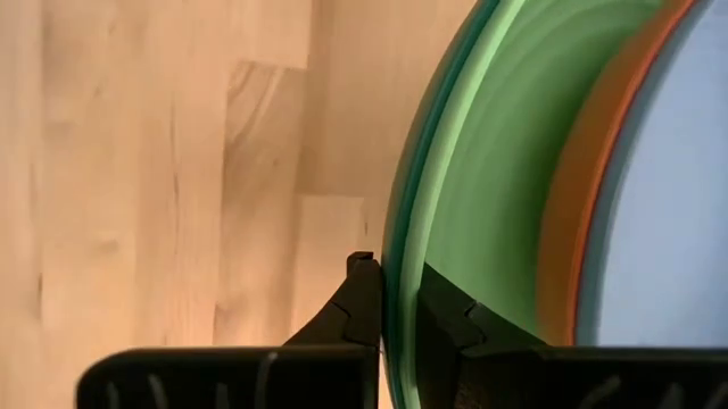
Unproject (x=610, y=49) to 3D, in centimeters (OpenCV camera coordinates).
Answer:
(8.3, -5.2, 12.2)

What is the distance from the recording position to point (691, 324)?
0.425 feet

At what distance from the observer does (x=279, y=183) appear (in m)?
0.23

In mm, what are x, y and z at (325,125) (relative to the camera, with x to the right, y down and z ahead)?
(-23, -52, 239)

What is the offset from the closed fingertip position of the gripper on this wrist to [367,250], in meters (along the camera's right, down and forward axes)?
(-0.006, 0.013, 0.154)

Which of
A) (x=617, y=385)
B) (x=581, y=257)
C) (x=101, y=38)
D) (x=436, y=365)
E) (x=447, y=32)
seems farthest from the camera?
(x=447, y=32)

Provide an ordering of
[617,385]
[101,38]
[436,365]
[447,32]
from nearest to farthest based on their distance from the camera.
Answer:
[617,385]
[436,365]
[101,38]
[447,32]

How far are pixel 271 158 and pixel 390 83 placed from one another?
3.73 inches

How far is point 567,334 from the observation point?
106 mm

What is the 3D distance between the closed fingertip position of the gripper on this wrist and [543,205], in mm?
57

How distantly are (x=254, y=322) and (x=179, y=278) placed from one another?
55 millimetres

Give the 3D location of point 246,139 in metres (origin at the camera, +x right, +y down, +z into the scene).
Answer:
(-0.071, -0.041, 0.224)

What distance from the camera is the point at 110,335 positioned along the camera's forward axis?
216 mm

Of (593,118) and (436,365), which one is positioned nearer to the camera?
(436,365)

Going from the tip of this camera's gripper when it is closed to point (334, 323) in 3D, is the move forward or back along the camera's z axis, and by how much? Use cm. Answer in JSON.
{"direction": "back", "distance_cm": 4.3}

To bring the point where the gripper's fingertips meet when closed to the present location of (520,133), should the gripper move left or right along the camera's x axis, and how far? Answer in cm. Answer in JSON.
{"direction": "right", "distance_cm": 4.0}

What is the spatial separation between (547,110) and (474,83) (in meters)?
0.06

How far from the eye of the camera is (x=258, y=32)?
0.22 metres

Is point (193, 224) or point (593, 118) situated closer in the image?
point (593, 118)

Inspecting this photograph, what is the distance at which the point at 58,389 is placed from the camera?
212mm

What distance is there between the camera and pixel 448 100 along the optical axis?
7.8 cm

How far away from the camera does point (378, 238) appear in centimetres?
26.4

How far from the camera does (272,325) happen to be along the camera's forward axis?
0.815 ft

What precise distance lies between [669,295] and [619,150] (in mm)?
61

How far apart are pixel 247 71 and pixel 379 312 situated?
193 millimetres

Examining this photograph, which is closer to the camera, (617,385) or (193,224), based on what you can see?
(617,385)
